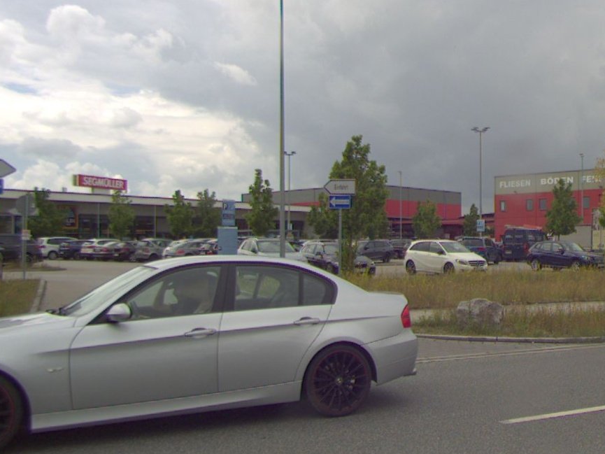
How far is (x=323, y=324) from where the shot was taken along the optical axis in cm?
618

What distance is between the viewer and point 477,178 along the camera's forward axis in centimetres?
5535

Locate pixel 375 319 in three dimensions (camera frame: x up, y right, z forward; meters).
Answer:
(-0.83, 0.68, 6.42)

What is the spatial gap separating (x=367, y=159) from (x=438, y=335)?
1755 cm

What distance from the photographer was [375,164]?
2418 cm

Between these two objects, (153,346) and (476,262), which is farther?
(476,262)

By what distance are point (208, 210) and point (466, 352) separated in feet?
257

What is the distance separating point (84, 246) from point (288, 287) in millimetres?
51352

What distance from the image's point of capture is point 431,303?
6.69m

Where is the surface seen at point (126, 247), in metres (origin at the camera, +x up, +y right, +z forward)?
(-1.35, -11.78, 51.08)

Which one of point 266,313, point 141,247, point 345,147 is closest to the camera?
point 266,313

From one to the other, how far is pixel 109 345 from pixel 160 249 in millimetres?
43103

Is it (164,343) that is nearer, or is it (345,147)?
(164,343)

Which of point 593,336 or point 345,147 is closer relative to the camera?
point 593,336

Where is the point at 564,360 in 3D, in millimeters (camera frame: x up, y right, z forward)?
(-1658, 3327, 8376)

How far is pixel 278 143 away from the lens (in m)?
23.8

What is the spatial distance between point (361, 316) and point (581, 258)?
79.3ft

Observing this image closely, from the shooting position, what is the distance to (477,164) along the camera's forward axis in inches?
2186

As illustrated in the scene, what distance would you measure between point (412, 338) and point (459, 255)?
22308mm

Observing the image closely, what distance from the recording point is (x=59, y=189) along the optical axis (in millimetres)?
77081

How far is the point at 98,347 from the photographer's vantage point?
5.60m

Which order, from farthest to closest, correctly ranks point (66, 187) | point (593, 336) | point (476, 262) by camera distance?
point (66, 187) > point (476, 262) > point (593, 336)

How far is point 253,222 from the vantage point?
47.6 meters
